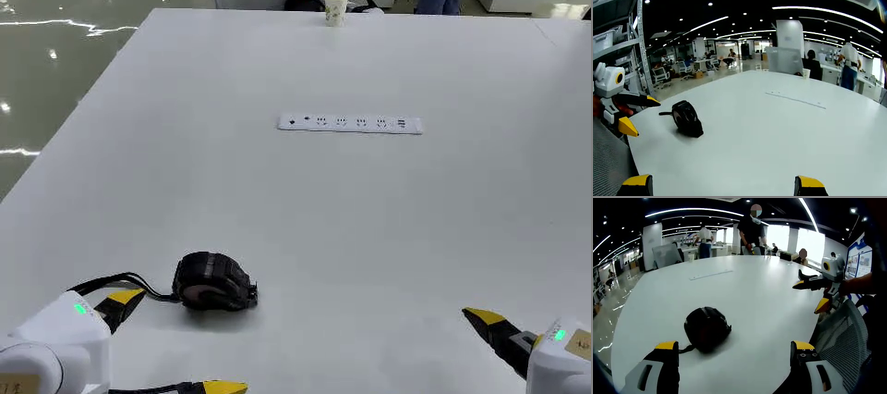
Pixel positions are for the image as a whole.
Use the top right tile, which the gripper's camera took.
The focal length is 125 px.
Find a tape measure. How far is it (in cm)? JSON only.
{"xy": [686, 118], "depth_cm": 30.3}
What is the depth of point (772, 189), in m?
0.172
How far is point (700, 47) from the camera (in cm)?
485.4
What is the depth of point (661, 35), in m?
3.650
